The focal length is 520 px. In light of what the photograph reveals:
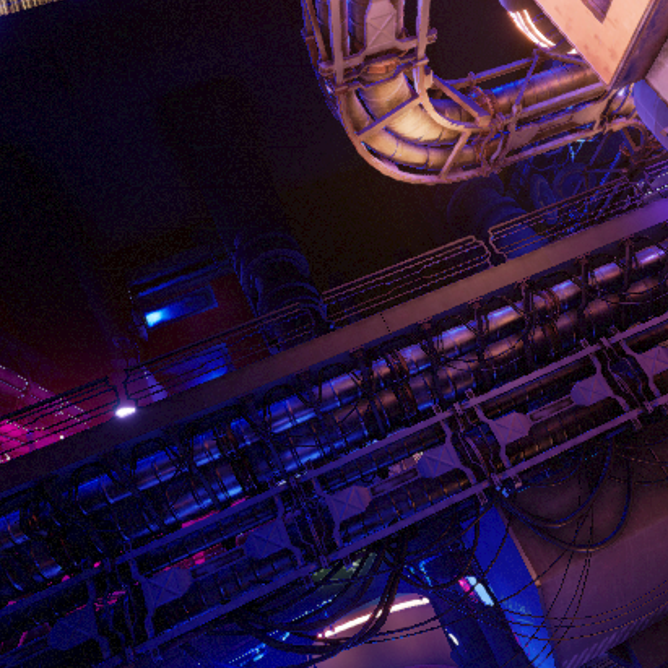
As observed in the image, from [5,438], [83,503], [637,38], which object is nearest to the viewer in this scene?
[637,38]

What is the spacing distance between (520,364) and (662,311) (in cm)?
520

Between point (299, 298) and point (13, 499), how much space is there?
129 feet

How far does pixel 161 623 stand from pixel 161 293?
59.7m

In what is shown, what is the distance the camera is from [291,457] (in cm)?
1470

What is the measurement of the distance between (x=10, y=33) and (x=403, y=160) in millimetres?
61154

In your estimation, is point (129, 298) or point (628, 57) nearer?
point (628, 57)

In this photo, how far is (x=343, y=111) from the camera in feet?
44.7

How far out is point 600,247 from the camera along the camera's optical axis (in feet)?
46.9

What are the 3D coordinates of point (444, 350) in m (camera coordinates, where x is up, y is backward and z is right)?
(-0.47, -14.01, 3.08)

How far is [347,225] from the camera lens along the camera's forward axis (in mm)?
78898

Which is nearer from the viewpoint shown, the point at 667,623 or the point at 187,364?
the point at 667,623

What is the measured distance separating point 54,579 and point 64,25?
6309 centimetres

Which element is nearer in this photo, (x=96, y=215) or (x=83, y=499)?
(x=83, y=499)

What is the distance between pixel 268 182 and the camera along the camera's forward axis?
65.3 meters

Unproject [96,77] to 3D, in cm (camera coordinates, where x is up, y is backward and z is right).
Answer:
(2675, -5838, -2447)

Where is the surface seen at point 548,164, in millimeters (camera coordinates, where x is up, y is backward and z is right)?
(18926, -57516, 24387)

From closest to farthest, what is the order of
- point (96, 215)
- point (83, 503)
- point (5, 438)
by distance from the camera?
point (83, 503), point (5, 438), point (96, 215)

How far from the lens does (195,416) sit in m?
13.3

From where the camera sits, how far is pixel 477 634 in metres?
42.3

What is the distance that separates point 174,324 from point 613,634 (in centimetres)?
5895

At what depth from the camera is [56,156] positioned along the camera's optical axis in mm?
63284

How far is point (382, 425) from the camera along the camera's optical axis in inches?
585
